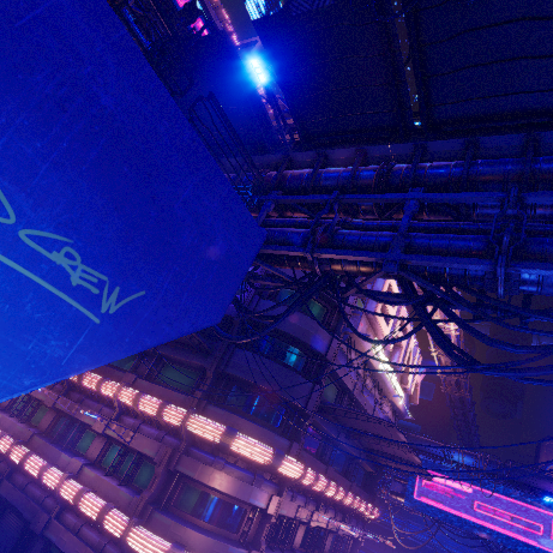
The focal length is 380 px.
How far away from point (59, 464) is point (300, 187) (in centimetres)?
1864

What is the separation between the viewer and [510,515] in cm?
2882

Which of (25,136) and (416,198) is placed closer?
(25,136)

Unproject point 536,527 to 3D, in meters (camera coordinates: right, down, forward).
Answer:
(20.15, 19.36, 27.73)

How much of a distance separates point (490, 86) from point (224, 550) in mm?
19125

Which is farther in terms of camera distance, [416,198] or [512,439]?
[512,439]

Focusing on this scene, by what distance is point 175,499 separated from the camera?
55.9ft

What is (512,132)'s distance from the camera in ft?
33.5

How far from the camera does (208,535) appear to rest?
52.2ft

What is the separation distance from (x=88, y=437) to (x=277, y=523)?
36.6ft

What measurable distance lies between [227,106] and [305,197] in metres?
5.11

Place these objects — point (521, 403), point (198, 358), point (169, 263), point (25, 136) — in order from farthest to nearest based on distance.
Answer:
point (521, 403) → point (198, 358) → point (169, 263) → point (25, 136)

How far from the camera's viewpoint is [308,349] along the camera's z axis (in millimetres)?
20390

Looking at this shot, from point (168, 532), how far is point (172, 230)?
1408 centimetres

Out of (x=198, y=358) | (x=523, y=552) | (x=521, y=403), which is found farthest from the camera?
(x=521, y=403)

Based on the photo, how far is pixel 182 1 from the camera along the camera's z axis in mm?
41860

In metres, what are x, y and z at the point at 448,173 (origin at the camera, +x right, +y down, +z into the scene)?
(5.00, -2.99, 10.82)

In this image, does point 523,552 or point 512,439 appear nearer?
point 523,552

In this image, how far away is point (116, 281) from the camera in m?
6.95

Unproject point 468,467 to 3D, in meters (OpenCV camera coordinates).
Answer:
(16.54, 16.37, 31.38)

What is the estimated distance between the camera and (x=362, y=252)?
10179 millimetres

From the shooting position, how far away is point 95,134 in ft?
21.1

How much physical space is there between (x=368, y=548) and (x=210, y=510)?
137ft
